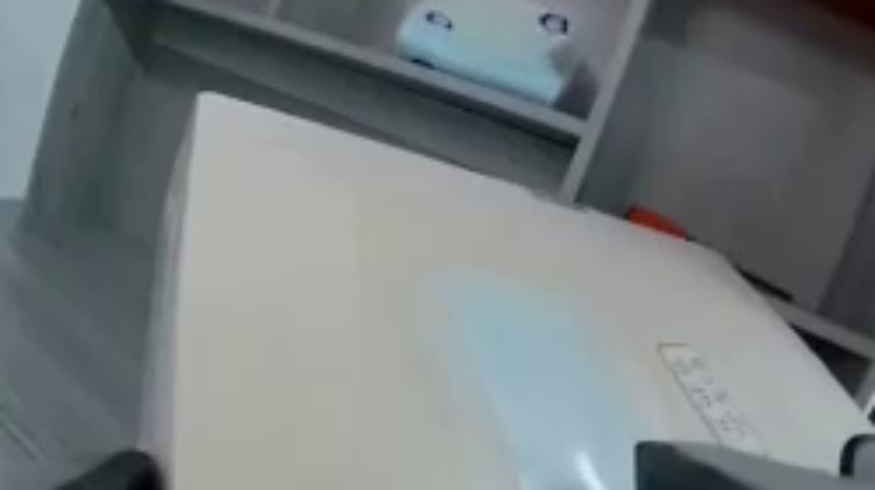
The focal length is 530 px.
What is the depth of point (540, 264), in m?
0.154
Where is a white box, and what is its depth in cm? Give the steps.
Pixel: (491, 36)
Opposite edges: (415, 7), (574, 72)
Span in pixels = sqrt((574 - 415)**2 + (72 - 7)**2) = 172 px
True span ~ 13.5 cm
Depth = focal length * true span / span in pixels = 530 * 13.5 / 172 = 41.6 cm
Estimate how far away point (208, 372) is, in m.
0.094
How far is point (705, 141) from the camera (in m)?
0.447
